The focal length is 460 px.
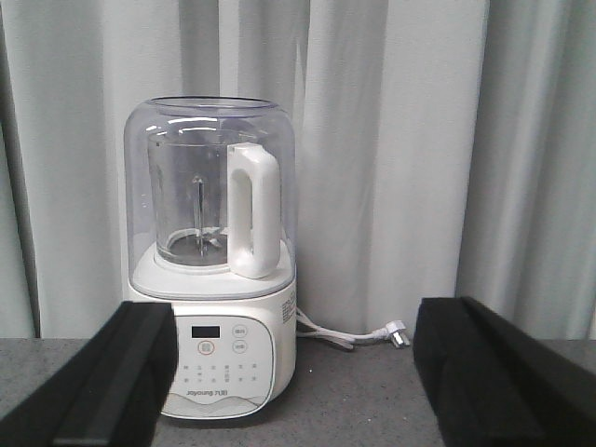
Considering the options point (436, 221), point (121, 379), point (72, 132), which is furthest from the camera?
point (436, 221)

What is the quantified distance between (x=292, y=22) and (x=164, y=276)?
37.3 cm

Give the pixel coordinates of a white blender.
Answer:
[212,234]

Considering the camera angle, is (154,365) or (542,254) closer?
(154,365)

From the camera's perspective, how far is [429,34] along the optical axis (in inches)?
24.41

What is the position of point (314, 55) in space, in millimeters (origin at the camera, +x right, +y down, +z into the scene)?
(19, -203, 609)

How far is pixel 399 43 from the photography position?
0.631 meters

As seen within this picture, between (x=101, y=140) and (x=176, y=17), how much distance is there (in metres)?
0.201

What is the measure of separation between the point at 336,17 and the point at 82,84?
1.144ft

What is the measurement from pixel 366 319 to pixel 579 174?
38.4 centimetres

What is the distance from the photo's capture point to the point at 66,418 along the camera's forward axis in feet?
0.231

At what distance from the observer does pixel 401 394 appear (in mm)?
607

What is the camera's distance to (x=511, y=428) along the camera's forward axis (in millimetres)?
68

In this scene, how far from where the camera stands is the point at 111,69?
0.607 meters

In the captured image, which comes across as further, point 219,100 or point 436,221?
point 436,221

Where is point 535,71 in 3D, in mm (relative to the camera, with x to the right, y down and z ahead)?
(319, -187, 632)

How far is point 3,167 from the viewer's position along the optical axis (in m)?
0.639

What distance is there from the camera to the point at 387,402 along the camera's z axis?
0.591 m
